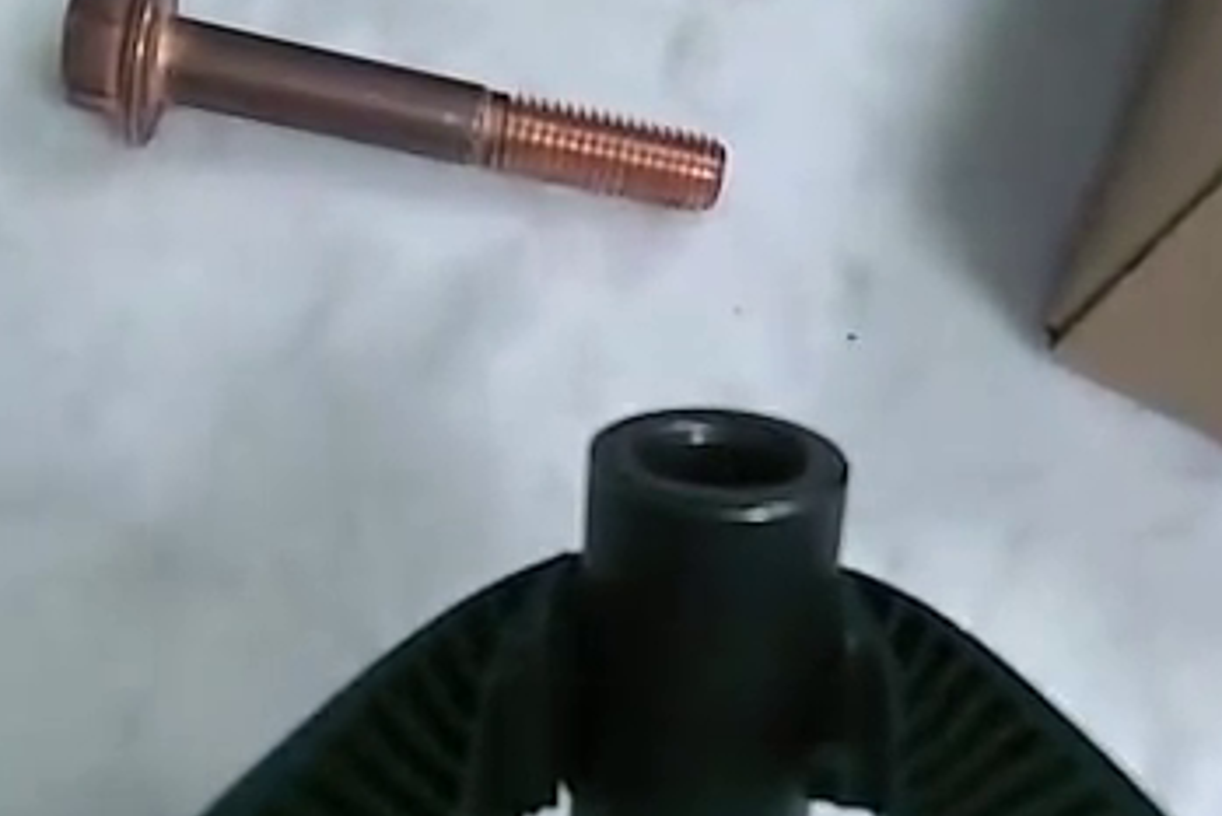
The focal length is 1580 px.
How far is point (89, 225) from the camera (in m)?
0.17
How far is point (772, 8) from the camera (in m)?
0.20
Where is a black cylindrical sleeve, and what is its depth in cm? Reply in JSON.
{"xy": [712, 761], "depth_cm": 12.1}
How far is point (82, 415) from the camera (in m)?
0.16
